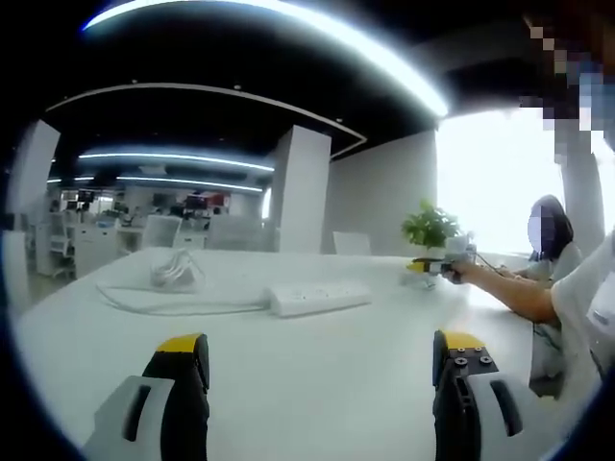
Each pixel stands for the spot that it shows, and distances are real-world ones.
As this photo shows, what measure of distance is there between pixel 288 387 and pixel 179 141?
4.662 m

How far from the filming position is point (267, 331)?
9.40 inches

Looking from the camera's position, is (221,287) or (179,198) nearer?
(221,287)

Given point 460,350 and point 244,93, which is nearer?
point 460,350

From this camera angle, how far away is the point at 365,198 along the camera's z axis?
3433 mm

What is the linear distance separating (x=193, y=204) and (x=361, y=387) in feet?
17.681

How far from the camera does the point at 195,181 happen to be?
438.1 centimetres

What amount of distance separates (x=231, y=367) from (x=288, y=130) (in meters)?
3.495

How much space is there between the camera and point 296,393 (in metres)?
0.133

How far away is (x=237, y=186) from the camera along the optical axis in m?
4.892

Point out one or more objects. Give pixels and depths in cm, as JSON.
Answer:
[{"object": "power strip", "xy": [319, 297], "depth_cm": 33.6}]

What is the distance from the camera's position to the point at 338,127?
2834mm

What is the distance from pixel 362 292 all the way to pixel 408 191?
2631mm

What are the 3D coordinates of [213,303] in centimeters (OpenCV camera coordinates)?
(-16.8, 10.6, 29.4)

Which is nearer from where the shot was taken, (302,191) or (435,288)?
(435,288)

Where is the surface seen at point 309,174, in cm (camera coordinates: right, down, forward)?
(-9.1, -102.1, 308.0)

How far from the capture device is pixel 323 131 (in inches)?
121.01

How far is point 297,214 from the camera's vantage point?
10.009 feet
